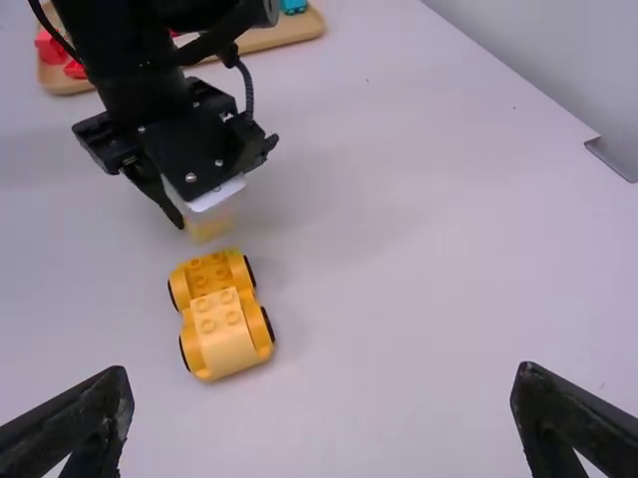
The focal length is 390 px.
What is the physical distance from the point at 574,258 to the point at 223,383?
296 millimetres

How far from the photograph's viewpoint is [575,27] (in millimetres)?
431

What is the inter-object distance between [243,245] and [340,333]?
0.113 meters

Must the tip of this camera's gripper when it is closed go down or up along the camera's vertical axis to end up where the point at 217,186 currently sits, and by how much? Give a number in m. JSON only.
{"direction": "up", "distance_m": 0.069}

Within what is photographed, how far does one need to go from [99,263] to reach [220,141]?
0.552 ft

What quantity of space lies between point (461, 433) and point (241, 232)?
0.226 meters

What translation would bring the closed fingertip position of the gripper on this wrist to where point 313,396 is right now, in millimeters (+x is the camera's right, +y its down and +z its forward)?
(-5, 67, 165)

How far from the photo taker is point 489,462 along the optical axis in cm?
23.6

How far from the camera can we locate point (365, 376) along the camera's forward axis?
0.877 ft

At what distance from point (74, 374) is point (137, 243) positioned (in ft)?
0.376

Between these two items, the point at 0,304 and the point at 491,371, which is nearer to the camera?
the point at 491,371

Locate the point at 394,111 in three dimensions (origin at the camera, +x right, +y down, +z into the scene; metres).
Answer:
(0.084, -0.150, 0.442)

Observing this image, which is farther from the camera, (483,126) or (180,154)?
(483,126)

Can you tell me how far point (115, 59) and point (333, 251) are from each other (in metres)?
0.202

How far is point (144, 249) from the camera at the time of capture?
33.4 cm

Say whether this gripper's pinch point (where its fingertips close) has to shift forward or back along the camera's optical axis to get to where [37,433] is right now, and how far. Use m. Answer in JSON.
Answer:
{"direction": "back", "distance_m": 0.030}

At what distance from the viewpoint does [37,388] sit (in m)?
0.266

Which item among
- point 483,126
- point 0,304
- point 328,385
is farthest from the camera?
point 483,126

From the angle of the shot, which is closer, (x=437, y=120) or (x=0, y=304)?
(x=0, y=304)

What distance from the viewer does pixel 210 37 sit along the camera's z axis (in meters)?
0.214

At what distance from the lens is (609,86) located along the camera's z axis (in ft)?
1.368

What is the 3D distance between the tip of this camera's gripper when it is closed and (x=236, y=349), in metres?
0.166

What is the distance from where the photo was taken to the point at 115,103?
239mm

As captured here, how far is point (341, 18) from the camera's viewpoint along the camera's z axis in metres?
0.574

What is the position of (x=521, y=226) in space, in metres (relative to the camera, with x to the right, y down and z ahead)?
(0.177, -0.015, 0.343)

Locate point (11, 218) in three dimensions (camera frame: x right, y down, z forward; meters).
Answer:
(-0.285, -0.023, 0.357)

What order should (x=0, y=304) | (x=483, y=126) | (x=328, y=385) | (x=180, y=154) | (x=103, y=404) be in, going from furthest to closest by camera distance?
(x=483, y=126)
(x=0, y=304)
(x=328, y=385)
(x=180, y=154)
(x=103, y=404)
